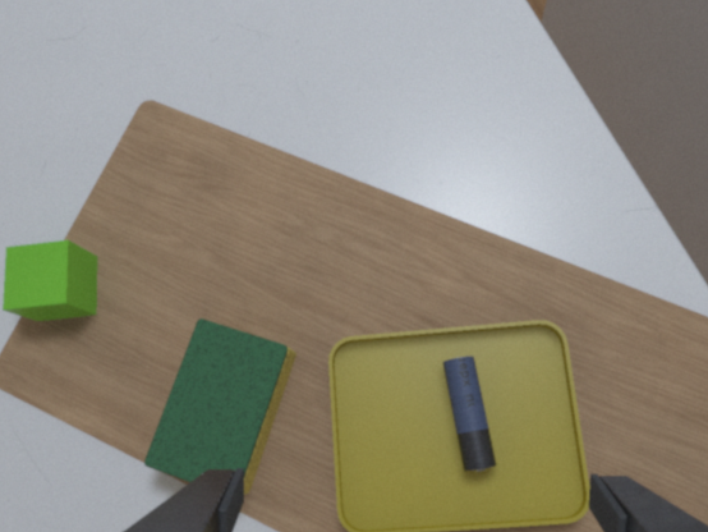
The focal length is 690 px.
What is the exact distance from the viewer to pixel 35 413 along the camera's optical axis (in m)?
0.493

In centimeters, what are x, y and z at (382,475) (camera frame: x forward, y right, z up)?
(45.4, 1.9, -13.7)

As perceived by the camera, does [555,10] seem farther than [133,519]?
Yes

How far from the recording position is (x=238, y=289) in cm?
49.9

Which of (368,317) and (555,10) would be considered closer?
(368,317)

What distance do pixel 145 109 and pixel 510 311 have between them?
1.053ft

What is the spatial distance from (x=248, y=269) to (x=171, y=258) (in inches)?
2.32

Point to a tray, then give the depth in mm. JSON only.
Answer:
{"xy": [418, 436], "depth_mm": 457}

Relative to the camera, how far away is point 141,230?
518 mm

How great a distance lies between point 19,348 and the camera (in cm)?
50.6

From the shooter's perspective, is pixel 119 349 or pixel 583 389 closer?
pixel 583 389

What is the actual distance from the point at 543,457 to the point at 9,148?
0.463m

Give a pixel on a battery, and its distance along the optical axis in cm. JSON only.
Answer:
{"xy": [469, 413], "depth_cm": 43.7}

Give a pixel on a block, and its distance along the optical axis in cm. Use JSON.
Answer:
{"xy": [50, 280], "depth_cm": 46.8}

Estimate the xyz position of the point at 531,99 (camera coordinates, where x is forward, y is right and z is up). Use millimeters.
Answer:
(512, 132, 125)

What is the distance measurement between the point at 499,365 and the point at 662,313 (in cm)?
11.5

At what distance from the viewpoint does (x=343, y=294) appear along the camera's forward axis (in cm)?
48.9

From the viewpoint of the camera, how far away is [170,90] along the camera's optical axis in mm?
547

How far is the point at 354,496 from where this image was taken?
452mm

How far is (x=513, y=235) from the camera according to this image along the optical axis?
19.20 inches

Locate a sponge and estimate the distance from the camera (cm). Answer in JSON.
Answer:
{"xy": [221, 403], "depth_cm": 44.4}
